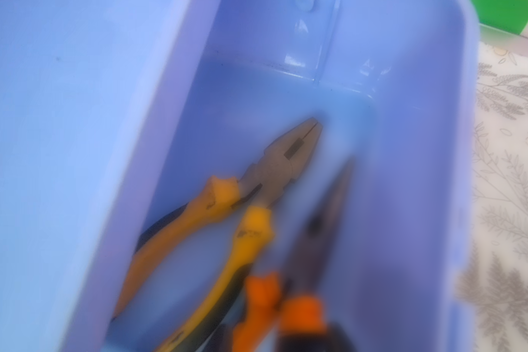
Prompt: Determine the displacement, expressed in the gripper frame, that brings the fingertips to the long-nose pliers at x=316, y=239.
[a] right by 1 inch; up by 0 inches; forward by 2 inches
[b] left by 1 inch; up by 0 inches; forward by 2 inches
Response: [a]

